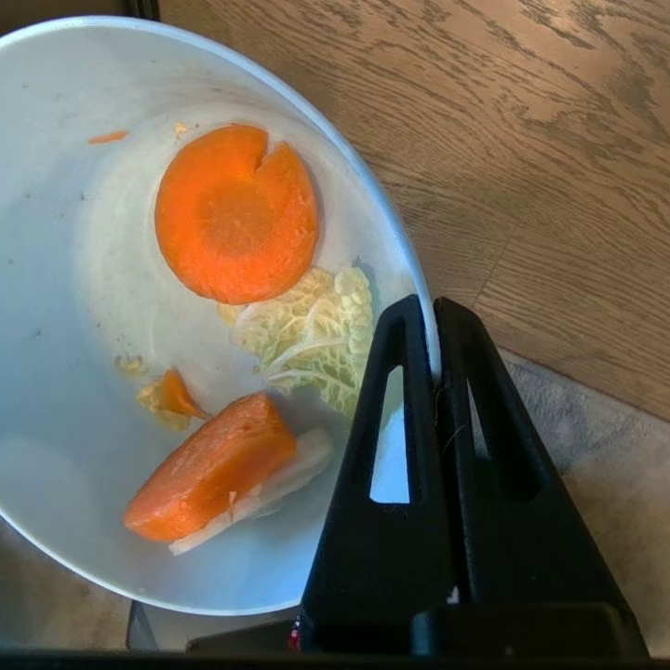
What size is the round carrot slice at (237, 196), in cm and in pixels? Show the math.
Actual size ≈ 4.1 cm
Edge pixels: (237, 123), (237, 303)
Apparent size = 303 - 123 = 180 px
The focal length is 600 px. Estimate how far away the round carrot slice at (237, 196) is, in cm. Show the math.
Distance from the camera = focal length * actual size / apparent size = 600 * 4.1 / 180 = 13.7 cm
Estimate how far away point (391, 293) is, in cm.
13.4
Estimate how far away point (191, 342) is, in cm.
15.7
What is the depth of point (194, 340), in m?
0.157
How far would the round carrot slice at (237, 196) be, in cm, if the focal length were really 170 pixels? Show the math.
Distance from the camera = focal length * actual size / apparent size = 170 * 4.1 / 180 = 3.9 cm
